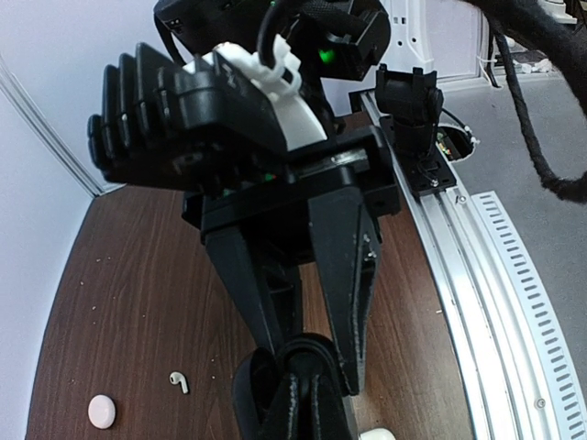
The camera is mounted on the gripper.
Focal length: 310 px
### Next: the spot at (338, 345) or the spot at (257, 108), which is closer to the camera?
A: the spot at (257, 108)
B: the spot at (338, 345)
A: the spot at (257, 108)

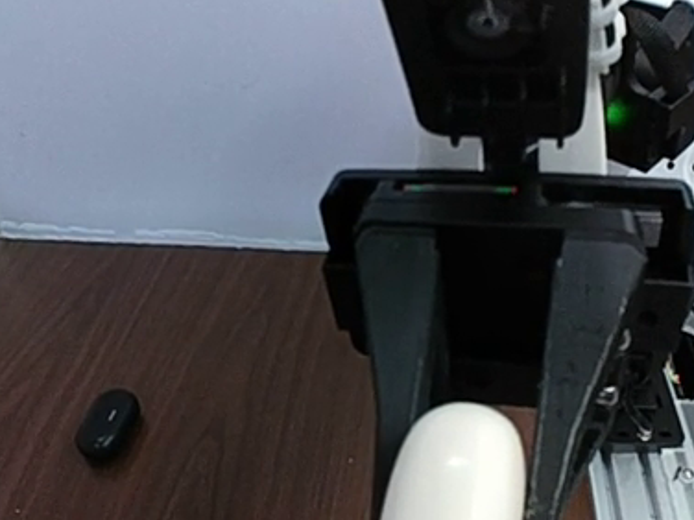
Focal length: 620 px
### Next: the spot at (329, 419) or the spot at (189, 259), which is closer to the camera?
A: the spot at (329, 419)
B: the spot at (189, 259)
A: the spot at (329, 419)

